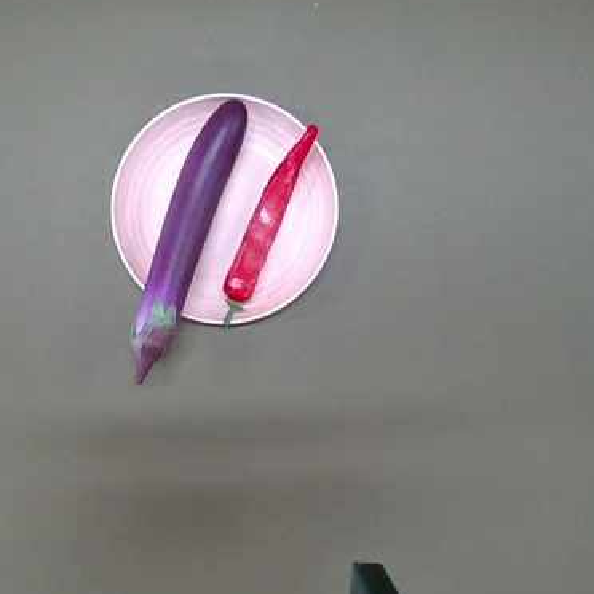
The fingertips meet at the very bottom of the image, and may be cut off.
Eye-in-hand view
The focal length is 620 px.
Input: Which way must you shift to be aligned with the red chili pepper near <269, 216>: left or right?
Output: right
Input: From the jaws, how far left or right is the pink plate near <308, 264> in centimeters? Count left as positive.
Output: -9.6
Input: Current distance from fingertips to the purple eggplant near <190, 233> in centimeters?
Output: 38.1
